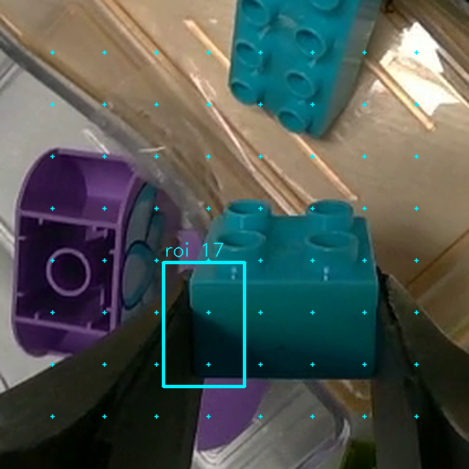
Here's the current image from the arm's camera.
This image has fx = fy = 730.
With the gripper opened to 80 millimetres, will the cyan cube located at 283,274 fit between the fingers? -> Yes
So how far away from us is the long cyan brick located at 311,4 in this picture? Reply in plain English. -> 168 millimetres, roughly.
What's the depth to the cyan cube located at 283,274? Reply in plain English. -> Estimated at 131 millimetres.
